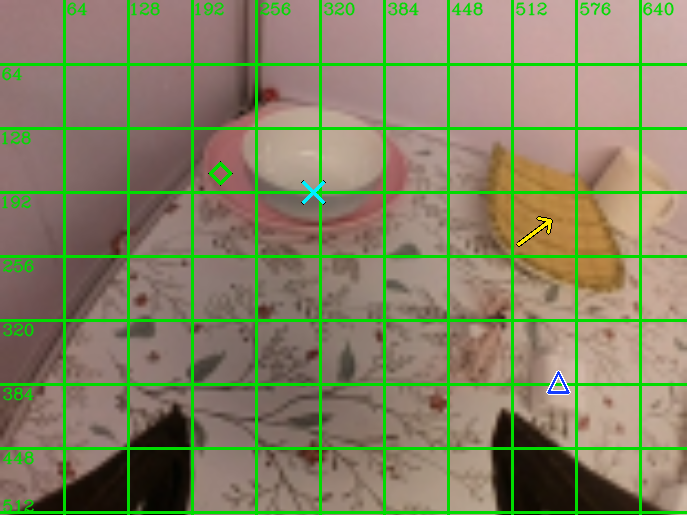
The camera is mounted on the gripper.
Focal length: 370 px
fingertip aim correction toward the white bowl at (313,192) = 2.0 centimetres left, then 1.8 centimetres up
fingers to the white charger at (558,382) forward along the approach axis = 9.5 centimetres
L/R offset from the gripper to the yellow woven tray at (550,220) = 23.3 centimetres right
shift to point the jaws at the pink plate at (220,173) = 11.2 centimetres left, then 1.5 centimetres up
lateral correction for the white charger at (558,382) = 15.5 centimetres right
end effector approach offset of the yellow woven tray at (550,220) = 28.2 centimetres
